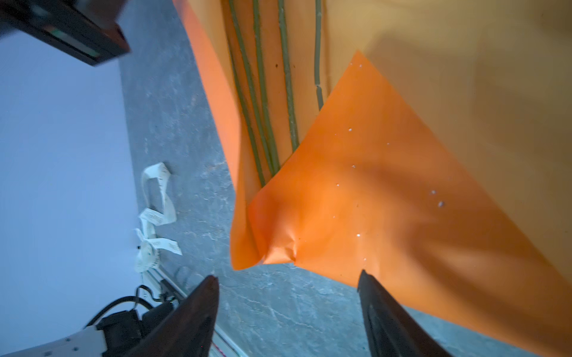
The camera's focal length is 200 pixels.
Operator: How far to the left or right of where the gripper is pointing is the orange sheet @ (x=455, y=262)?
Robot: Looks like 10.1 centimeters to the right.
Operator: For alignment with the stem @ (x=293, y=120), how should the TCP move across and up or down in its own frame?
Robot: Move 0.6 centimeters to the right and 4.4 centimeters up.
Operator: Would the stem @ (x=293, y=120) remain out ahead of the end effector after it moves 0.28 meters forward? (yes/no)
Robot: No.
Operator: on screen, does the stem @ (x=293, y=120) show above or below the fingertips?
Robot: The stem @ (x=293, y=120) appears above the fingertips in the 2D image.
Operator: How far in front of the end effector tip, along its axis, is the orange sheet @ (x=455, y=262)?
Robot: 2.2 centimeters forward.
